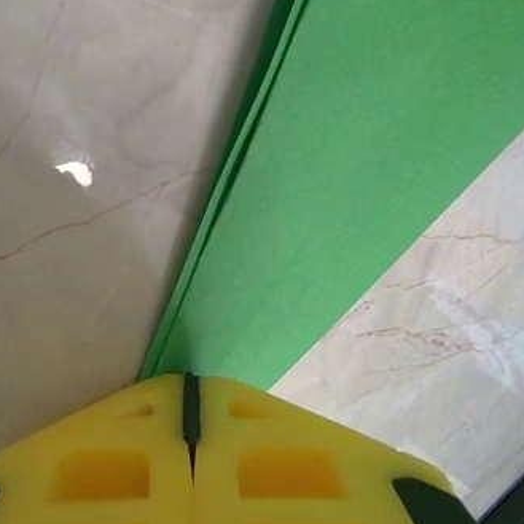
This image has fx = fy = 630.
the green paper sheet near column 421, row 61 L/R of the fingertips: right
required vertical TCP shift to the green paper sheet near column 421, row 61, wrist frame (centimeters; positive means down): -5
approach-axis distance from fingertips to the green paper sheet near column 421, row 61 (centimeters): 3
